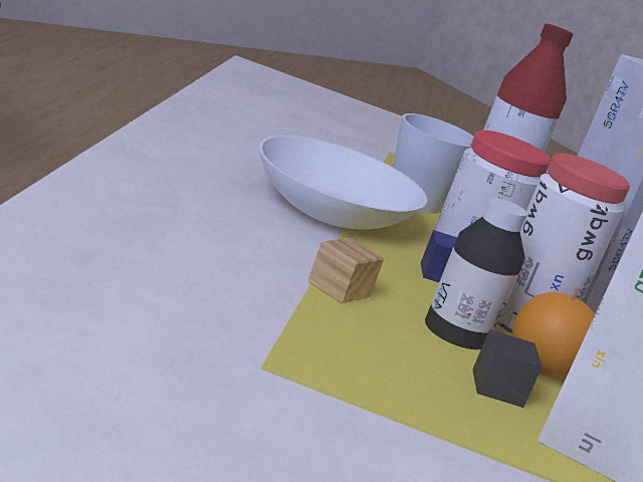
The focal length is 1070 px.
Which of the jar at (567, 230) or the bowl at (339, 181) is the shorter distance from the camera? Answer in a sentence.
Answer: In the depth comparison of the jar at (567, 230) and the bowl at (339, 181), the closer one is the jar.
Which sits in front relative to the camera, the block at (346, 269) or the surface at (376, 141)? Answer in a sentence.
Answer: Looking at the block at (346, 269) and the surface at (376, 141), what sits nearer the lens is the block at (346, 269).
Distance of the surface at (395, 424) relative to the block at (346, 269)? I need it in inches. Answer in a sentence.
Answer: Going straight from the block at (346, 269) to the surface at (395, 424) covers 6.3 in.
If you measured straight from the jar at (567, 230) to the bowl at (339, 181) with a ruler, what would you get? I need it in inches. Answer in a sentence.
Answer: Between the jar at (567, 230) and the bowl at (339, 181), the distance is 11.1 in.
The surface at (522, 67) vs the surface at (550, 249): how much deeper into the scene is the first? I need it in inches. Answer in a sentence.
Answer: The depth gap between the surface at (550, 249) and the farther surface at (522, 67) is 9.5 in.
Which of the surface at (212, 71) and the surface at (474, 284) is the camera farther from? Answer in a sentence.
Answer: Of the pair the surface at (212, 71) and the surface at (474, 284), the one farther out is the surface at (212, 71).
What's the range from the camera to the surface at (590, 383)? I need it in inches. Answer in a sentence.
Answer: From where the picture was taken, the surface at (590, 383) is about 26.5 in away.
